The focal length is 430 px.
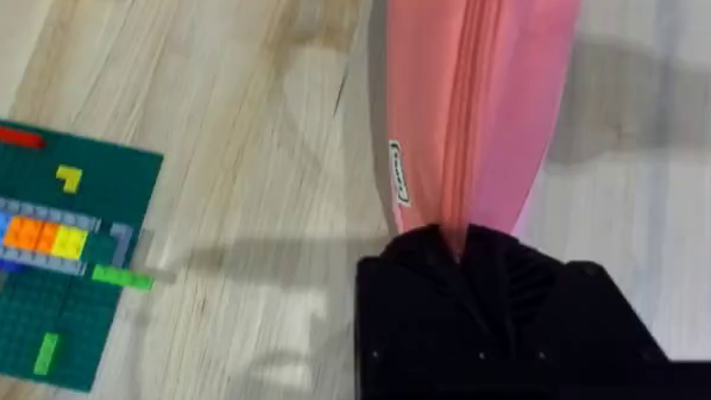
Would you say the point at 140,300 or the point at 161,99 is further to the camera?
the point at 161,99

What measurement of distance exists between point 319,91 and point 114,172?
0.512ft

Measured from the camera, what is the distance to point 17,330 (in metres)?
0.28

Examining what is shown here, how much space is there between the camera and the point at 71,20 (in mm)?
325

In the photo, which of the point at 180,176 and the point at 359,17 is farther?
the point at 359,17

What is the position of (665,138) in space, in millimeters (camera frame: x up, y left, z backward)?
(46, -232, -330)

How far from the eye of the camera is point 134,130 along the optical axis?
310mm

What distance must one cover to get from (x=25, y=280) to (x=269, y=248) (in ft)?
0.53

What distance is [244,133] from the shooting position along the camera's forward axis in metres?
0.31

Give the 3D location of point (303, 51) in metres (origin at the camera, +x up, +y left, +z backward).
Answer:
(0.112, 0.039, -0.329)

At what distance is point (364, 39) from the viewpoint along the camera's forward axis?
333 mm

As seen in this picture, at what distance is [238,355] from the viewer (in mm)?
282

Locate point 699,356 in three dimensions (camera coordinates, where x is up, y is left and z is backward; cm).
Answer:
(-10.7, -23.5, -29.8)

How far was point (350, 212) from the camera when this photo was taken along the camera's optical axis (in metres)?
0.31

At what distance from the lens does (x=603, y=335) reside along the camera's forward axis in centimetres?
10.0

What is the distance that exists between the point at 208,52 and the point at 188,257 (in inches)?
6.02

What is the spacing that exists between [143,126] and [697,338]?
16.36 inches

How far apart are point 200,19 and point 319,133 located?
0.13 meters

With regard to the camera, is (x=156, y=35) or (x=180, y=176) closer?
(x=180, y=176)

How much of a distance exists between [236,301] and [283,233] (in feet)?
0.18

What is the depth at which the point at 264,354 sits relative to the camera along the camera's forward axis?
283 mm
